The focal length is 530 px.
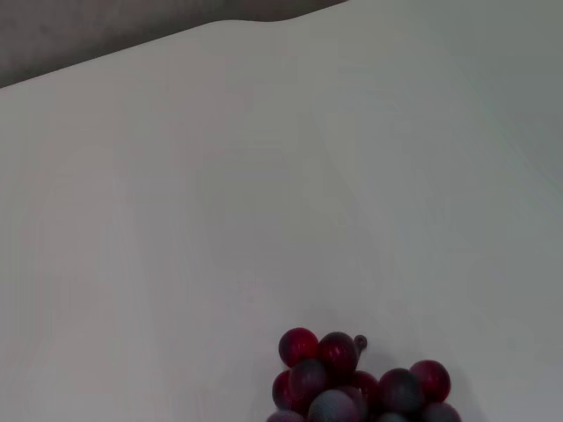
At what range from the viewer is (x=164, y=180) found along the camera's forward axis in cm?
34.5

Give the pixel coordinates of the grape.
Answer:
(361, 382)

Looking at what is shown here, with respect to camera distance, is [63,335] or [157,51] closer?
[63,335]

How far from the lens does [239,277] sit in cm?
30.2

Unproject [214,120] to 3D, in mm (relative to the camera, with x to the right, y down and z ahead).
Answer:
(-42, -64, 369)

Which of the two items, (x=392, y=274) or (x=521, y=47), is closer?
(x=392, y=274)

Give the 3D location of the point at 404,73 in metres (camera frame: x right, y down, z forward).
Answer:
(0.089, -0.097, 0.374)

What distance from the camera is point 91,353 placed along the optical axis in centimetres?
28.8

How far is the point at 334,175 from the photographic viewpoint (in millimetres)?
332

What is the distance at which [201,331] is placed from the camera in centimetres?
28.7

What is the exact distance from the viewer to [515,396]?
252 mm

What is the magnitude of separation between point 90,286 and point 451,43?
0.292 m

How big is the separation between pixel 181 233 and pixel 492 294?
176 millimetres

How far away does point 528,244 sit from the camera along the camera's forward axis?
29.3 cm

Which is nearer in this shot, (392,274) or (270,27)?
(392,274)

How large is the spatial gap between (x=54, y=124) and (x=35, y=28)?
7.3cm

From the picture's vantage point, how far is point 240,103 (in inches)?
14.77

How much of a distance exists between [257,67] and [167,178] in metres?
0.111
